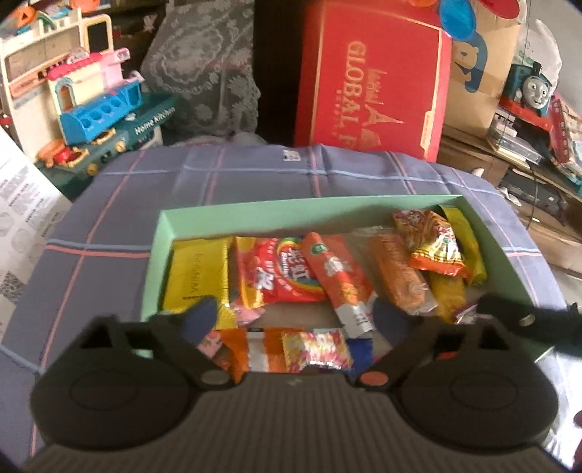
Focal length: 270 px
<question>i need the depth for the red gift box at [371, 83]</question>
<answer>~49.6 centimeters.</answer>
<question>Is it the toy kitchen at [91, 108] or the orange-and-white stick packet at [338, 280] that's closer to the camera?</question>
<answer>The orange-and-white stick packet.</answer>
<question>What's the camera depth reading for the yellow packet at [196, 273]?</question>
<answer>~24.1 centimeters.</answer>
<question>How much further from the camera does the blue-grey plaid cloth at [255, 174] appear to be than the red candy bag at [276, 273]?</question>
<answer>~13.9 centimeters.</answer>
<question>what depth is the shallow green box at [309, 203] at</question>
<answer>~28.3 centimeters.</answer>
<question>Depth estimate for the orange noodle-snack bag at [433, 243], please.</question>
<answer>~24.8 centimeters.</answer>
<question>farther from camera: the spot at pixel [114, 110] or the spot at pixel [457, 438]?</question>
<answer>The spot at pixel [114, 110].</answer>
